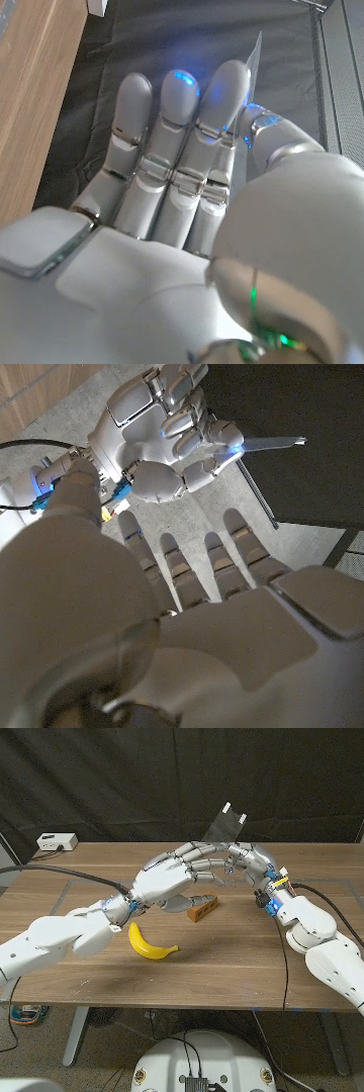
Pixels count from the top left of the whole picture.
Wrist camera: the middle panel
Going by depth from the camera, is the surface at (150, 431) the nearer one relative to the surface at (252, 523)?
yes
distance camera the surface at (101, 452)
25 centimeters
What's the distance between the surface at (291, 526) and the surface at (101, 452)?
129 centimeters
Checking: how far is the surface at (252, 523) from the surface at (155, 461)?
102 centimeters
What distance is there between the surface at (150, 431) and the surface at (99, 444)?
6 centimeters
